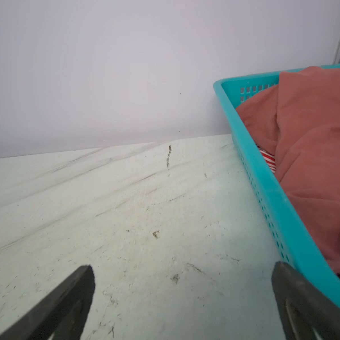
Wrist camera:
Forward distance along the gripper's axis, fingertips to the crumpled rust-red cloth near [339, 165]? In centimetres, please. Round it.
12 cm
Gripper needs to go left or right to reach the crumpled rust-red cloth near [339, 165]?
Right
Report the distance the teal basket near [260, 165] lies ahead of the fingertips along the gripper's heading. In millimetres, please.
61 mm
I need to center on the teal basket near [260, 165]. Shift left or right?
Right
